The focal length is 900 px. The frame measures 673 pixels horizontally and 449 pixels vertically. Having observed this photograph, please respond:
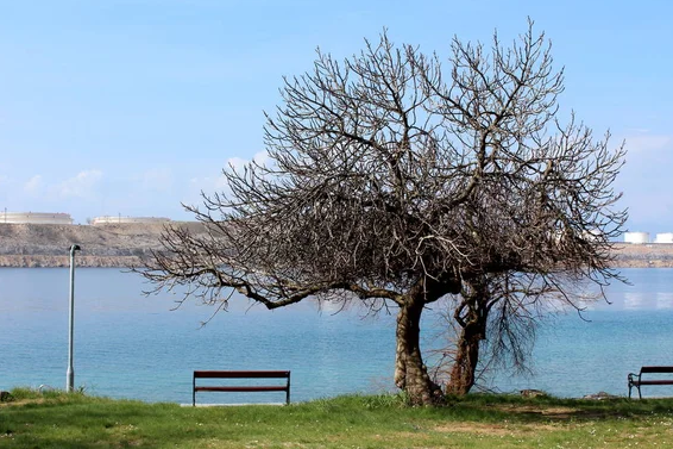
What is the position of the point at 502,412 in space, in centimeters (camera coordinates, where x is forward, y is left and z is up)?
(1628, -299, -338)

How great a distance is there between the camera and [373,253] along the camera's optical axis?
50.6 feet

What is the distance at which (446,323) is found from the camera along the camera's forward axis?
24.6 meters

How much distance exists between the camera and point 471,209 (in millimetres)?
15705

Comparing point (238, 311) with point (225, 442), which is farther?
point (238, 311)

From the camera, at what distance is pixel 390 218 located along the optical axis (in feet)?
50.0

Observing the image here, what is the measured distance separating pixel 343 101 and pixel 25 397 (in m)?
8.33

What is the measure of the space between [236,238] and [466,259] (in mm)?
4498

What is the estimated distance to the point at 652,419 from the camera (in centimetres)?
1518

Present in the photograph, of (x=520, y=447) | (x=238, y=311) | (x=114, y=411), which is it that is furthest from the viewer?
(x=238, y=311)

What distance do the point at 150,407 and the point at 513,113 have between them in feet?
27.0

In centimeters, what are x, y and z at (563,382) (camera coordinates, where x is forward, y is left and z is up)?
(3201, -802, -560)

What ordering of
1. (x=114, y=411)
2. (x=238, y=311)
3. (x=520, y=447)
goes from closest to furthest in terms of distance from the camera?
(x=520, y=447)
(x=114, y=411)
(x=238, y=311)

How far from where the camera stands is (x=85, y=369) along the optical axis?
37.5m

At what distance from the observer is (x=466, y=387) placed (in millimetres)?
19775

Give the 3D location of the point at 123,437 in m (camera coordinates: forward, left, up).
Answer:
(13.00, 3.07, -3.07)

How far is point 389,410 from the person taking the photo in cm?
1602

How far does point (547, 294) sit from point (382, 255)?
7.40 meters

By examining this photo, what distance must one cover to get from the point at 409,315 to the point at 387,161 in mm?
2935

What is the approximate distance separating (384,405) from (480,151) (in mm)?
4900

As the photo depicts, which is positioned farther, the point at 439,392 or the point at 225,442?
the point at 439,392

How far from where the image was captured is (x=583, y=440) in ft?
42.8
